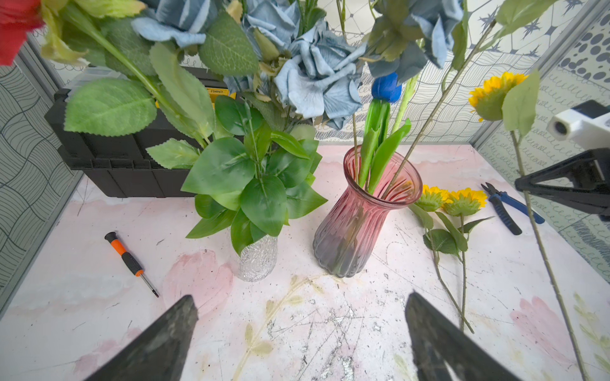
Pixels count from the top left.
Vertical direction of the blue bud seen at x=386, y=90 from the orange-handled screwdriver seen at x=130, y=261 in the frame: up
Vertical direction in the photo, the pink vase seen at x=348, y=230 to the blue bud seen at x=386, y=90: up.
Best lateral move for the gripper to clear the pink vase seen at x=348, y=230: left.
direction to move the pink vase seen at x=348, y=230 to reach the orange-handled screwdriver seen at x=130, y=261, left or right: left
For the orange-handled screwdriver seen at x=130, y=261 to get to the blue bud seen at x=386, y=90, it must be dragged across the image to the right.
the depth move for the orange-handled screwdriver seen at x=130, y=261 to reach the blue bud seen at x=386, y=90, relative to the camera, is closer
